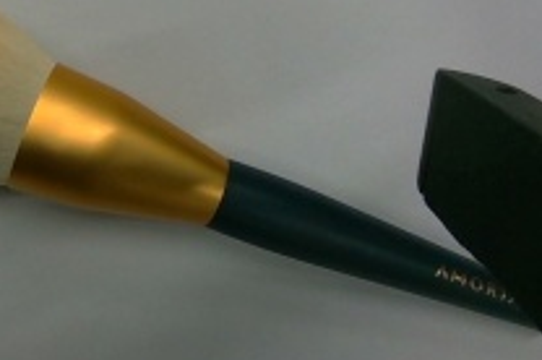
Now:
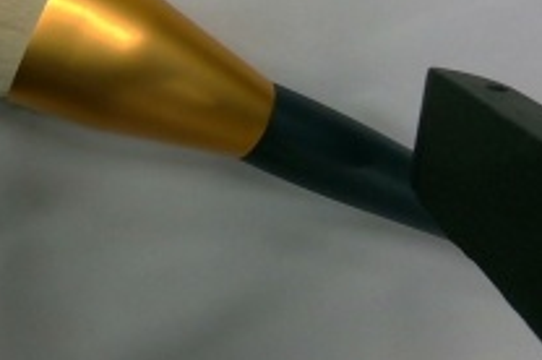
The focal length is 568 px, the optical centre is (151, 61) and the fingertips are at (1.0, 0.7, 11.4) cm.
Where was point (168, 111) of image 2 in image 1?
[139, 188]
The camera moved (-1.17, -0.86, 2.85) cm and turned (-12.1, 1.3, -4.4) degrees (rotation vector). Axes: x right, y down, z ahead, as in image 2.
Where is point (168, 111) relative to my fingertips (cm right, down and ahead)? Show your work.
In image 1: (139, 188)
Lens distortion: small
Corrected for the turn = (139, 188) rotated by (12.1, -1.3, 4.4) degrees = (122, 64)
Disparity in y = 64 − 111 = -47 px
Pixels from centre = 64 − 61 = 3 px
Depth = (focal length × move down − pixels from centre × move ahead) ÷ disparity = (568 × (-0.86) − 3 × 2.85) ÷ (-47) = (-488.48 − 8.55) ÷ (-47) = -497.03 ÷ (-47) = 10.6 cm
Right of the camera = (x − centre x) × depth ÷ focal length = (168 − 151) × 10.6 ÷ 568 = 0.3 cm
Down from the camera = (y − centre y) × depth ÷ focal length = (111 − 61) × 10.6 ÷ 568 = 0.9 cm
From the fingertips = (right, down, depth) − fingertips = (0.3, 0.9, 10.6) − (1.0, 0.7, 11.4) = (-0.7, 0.2, -0.8) cm
Is that point where the fingertips would close? yes
